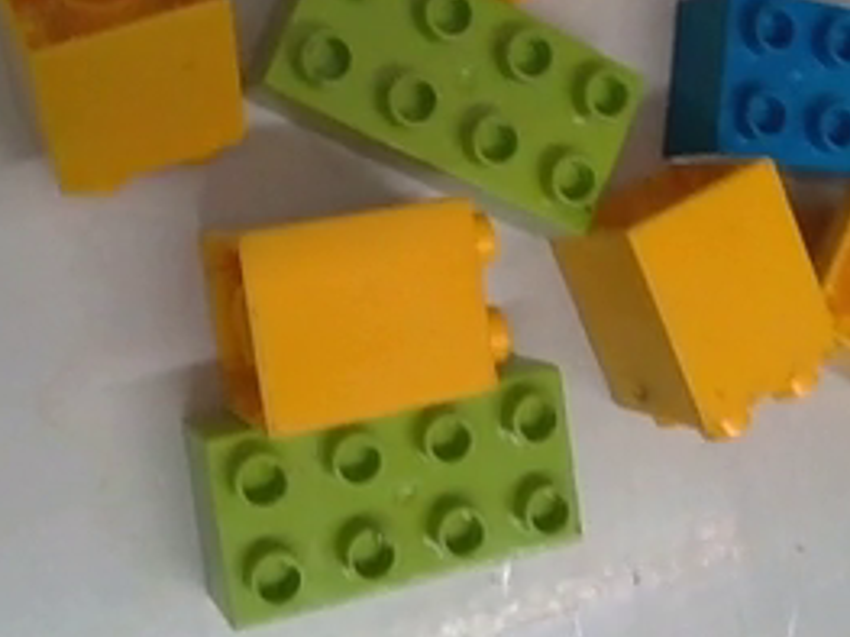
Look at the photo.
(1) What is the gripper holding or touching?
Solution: Nothing that can be seen
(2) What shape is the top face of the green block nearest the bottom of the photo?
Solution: It is a rectangle with round studs on it.
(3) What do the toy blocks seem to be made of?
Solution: Hard plastic
(4) What's the actual width across the loose legos at pixel 431,211 (mm)? Answer in JSON.
Solution: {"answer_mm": 31}
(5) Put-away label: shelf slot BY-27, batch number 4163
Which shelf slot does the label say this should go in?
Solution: It should go in shelf slot BY-27.
(6) The loose legos at pixel 431,211 — how long is it (mm)? Answer in JSON.
Solution: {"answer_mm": 46}
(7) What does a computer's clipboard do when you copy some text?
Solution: It holds the copied text temporarily so you can paste it somewhere else.
